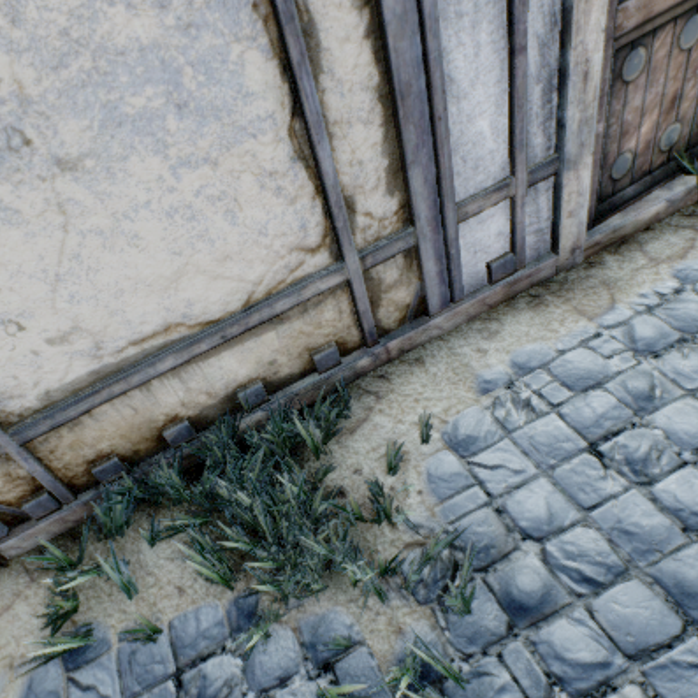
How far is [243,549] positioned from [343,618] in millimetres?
503

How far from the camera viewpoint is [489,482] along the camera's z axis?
2.50m

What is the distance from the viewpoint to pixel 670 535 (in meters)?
2.20

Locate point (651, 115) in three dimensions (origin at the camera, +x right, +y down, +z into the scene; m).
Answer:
(1.52, -1.17, 3.17)

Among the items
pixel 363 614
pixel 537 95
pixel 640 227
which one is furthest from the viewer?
pixel 640 227

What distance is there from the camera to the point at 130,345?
243cm

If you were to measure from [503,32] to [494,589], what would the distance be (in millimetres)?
2206

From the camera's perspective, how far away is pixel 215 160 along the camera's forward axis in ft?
7.12

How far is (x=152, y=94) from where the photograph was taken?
6.39 ft

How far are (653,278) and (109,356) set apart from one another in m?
2.79

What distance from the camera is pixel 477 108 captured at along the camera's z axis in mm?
2582

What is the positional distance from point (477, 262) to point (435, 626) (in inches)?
72.3

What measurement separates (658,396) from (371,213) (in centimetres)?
152

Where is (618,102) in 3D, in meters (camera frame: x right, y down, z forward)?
(1.28, -1.17, 2.99)

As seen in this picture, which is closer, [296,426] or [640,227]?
[296,426]

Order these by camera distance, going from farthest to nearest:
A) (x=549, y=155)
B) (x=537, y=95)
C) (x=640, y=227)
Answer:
(x=640, y=227) > (x=549, y=155) > (x=537, y=95)

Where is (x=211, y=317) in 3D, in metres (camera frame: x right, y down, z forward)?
(-0.64, -0.14, 2.54)

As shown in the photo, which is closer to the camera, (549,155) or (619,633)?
(619,633)

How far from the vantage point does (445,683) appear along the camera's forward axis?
1.96m

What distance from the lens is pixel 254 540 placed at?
245 centimetres

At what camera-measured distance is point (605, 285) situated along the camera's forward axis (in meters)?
3.22

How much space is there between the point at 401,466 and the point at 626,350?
123 centimetres

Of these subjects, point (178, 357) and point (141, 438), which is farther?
point (141, 438)
